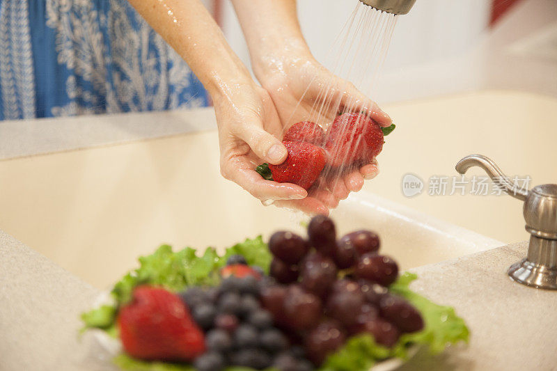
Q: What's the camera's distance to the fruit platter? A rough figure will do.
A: It's 47 cm away.
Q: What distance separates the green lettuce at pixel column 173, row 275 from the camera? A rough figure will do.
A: Roughly 55 cm from the viewpoint.
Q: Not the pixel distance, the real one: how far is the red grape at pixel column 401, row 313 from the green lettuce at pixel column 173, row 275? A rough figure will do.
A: Roughly 15 cm.
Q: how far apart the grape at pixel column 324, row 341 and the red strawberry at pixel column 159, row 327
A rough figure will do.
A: About 8 cm.
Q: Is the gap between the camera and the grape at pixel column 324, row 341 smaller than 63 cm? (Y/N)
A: Y
